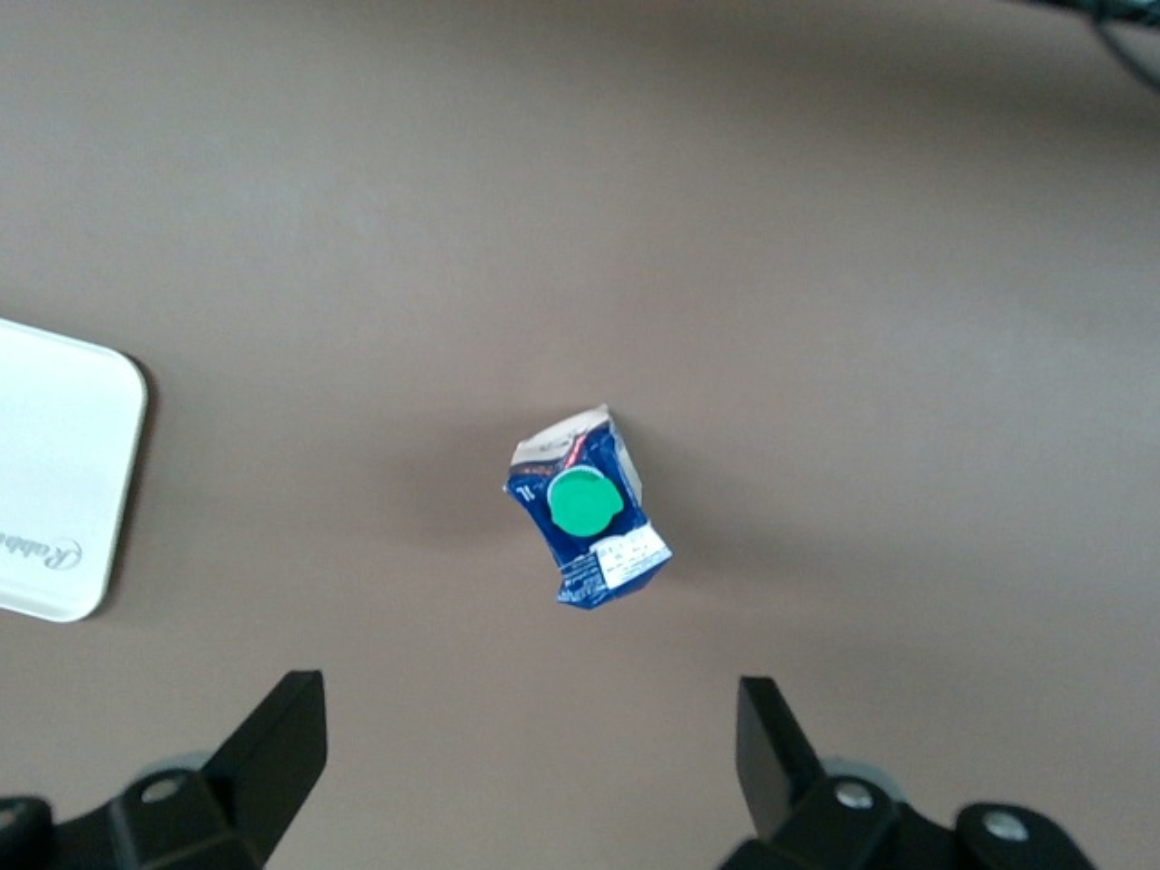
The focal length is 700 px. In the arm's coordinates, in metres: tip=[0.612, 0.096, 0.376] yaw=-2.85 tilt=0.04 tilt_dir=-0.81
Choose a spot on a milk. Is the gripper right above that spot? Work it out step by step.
Milk: at (588, 513)
Spot straight below the gripper: (566, 529)
Error right in the image ~ 0.011 m
Error up in the image ~ 0.008 m
Image right, in the arm's axes = (cos(yaw), sin(yaw)) = (cos(-2.85), sin(-2.85)) = (-0.958, -0.287)
Image up, in the arm's axes = (-sin(yaw), cos(yaw)) = (0.287, -0.958)
Move = error right * image right + error up * image up = 0.011 * (-0.958, -0.287) + 0.008 * (0.287, -0.958) = (-0.008, -0.011) m
Goal = tip + move = (0.612, 0.096) + (-0.008, -0.011) = (0.604, 0.085) m
Distance to move = sqrt((-0.008)**2 + (-0.011)**2) = 0.014 m
Lined up (within 0.02 m)? 0.014 < 0.02, so yes
